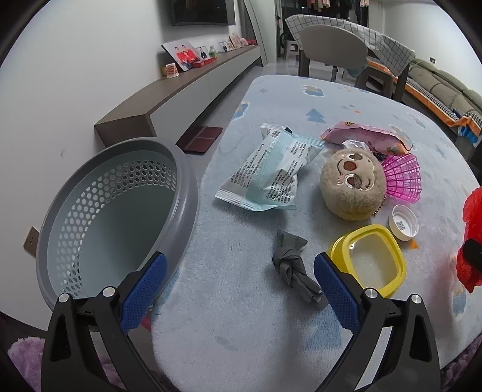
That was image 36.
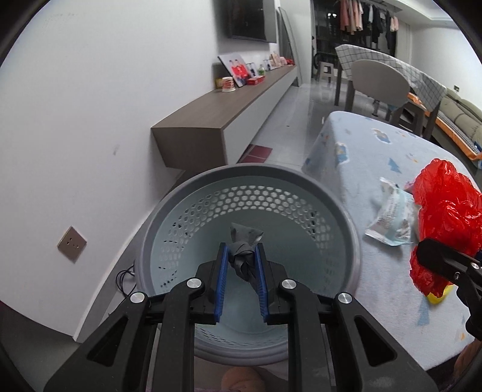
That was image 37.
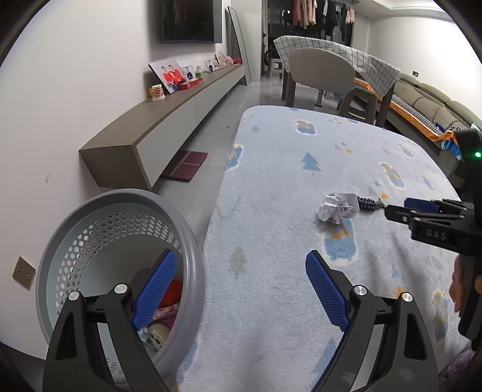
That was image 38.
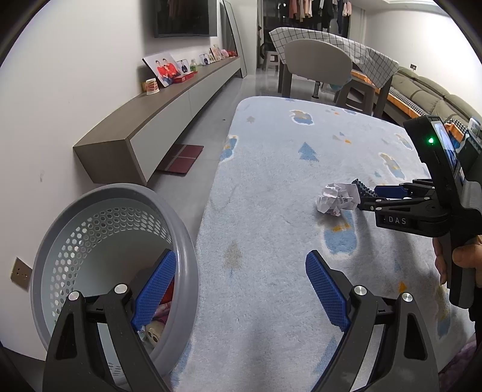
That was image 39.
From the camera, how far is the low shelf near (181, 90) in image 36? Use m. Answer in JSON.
{"result_m": 0.635}

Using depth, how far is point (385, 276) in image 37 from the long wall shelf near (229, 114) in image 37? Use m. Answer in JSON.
{"result_m": 0.658}

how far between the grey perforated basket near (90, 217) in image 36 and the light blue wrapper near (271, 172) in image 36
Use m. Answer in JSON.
{"result_m": 0.321}

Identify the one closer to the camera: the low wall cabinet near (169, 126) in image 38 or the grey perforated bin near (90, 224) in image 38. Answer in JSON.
{"result": "grey perforated bin"}

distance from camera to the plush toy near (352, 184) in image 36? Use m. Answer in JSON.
{"result_m": 0.133}

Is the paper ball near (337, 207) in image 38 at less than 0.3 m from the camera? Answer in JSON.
{"result": true}

